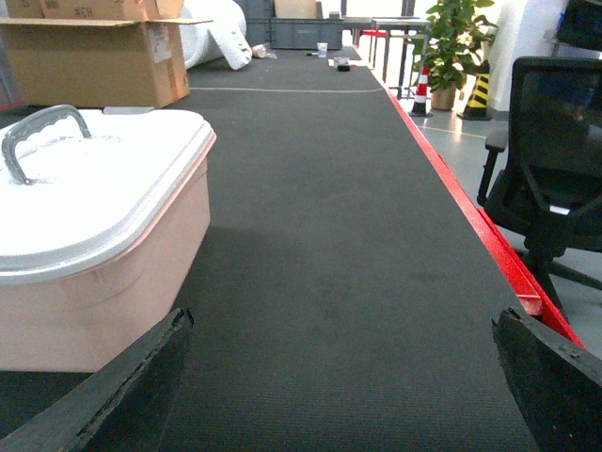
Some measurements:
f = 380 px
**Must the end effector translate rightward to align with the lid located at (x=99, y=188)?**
no

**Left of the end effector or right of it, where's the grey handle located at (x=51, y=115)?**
left

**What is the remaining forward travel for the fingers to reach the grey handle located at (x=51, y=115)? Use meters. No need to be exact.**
0.28 m

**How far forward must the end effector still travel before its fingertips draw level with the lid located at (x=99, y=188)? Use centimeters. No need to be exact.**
20 cm

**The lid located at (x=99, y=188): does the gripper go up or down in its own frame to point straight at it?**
down

